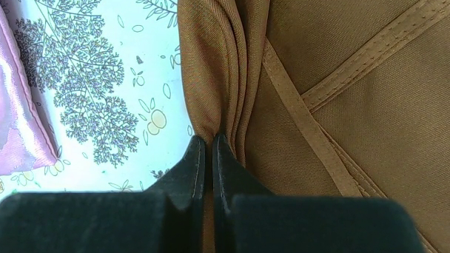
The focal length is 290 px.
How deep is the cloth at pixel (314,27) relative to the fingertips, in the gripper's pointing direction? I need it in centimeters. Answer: 2.6 cm
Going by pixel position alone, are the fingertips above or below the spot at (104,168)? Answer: above
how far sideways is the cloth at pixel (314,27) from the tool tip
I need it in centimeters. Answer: 4.5 cm right
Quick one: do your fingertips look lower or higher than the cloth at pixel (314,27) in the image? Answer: lower
